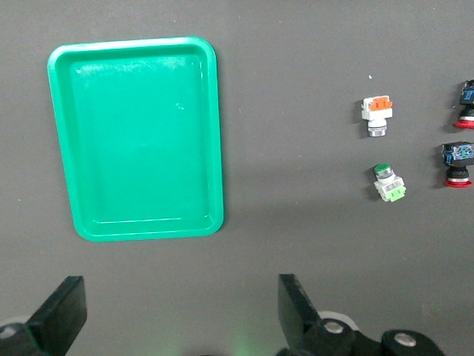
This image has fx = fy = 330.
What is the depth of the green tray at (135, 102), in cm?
55.0
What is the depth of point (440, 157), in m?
0.581
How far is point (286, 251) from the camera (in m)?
0.627
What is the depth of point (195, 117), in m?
0.560
